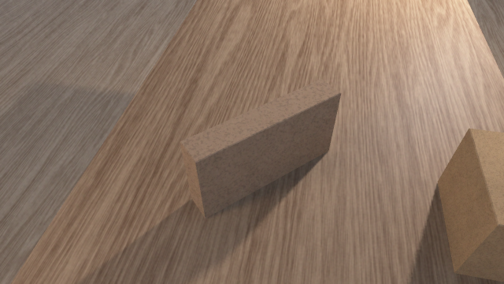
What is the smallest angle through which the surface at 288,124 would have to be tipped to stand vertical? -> 0°
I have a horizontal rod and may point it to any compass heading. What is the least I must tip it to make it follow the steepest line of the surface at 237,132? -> 0°
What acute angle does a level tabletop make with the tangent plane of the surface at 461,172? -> 90°
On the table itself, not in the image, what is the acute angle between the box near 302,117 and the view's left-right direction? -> 34°
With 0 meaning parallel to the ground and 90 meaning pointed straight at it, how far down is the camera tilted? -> 46°
